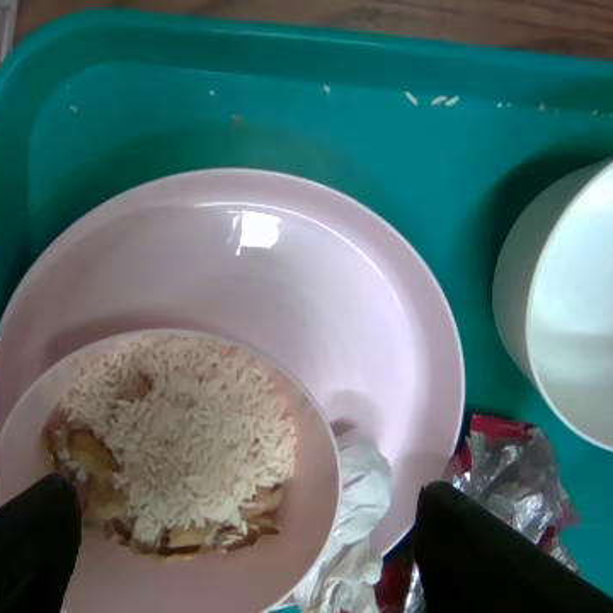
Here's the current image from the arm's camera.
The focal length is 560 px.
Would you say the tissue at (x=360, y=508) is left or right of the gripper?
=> right
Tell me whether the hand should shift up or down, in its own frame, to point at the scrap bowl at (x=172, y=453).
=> down
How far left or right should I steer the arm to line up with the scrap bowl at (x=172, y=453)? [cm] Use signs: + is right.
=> -2.9
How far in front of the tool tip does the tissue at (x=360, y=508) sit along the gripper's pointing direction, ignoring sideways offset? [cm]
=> 9.0
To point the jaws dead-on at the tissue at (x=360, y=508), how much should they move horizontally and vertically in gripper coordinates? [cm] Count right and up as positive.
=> 4.4, -9.4
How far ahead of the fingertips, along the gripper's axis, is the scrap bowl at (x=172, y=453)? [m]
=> 0.094
